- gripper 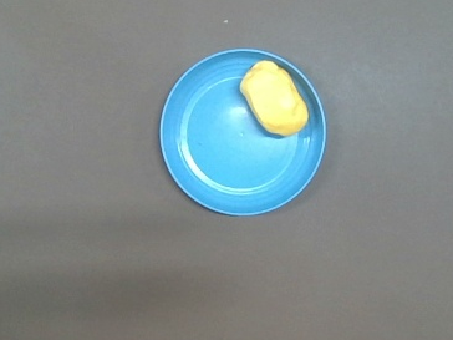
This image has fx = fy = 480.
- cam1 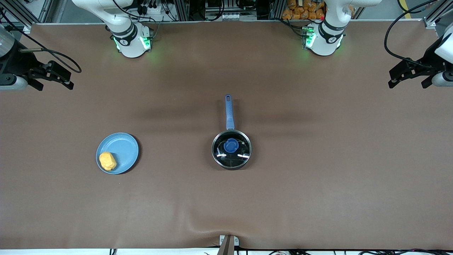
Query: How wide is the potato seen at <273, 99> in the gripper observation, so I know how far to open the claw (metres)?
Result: 0.055 meters
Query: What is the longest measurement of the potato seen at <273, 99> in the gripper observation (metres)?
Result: 0.093 meters
